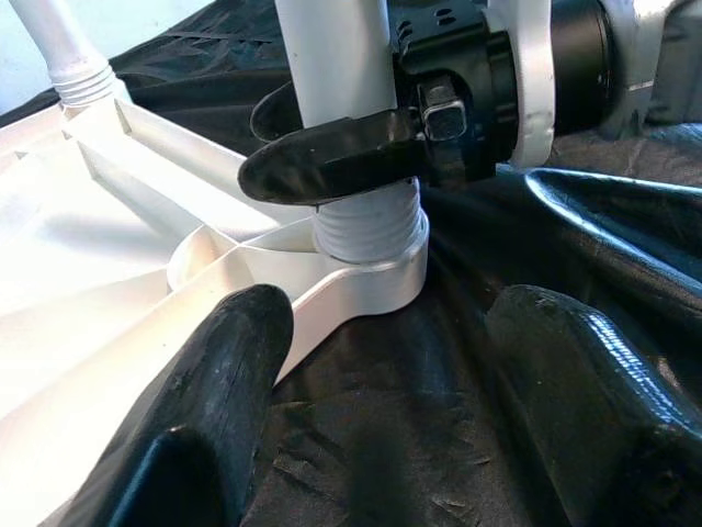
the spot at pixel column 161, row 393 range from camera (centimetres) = 6
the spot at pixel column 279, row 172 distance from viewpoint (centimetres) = 16
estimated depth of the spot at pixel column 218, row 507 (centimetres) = 6
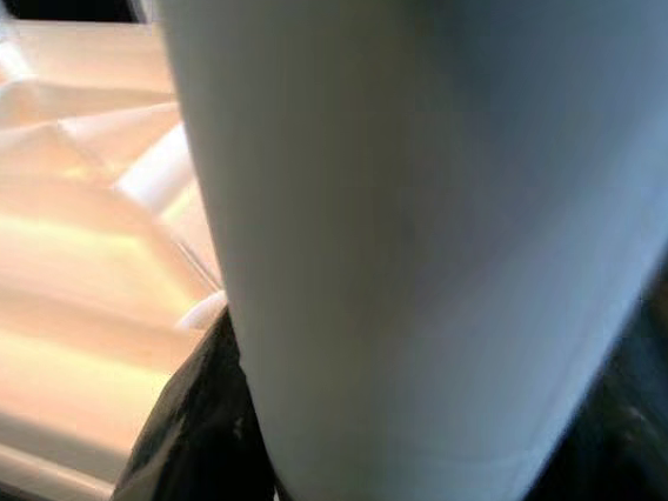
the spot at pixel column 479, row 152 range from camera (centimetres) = 5
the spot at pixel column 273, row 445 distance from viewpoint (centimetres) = 6
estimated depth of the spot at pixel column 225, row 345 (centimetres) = 7
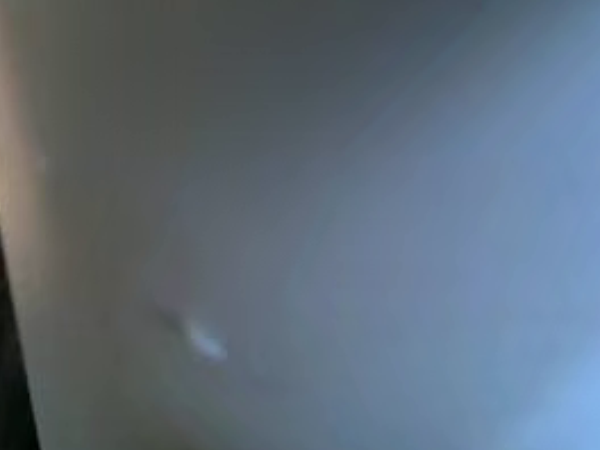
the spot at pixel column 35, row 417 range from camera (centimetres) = 6
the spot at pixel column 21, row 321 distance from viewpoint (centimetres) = 6
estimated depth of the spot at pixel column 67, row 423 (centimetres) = 6
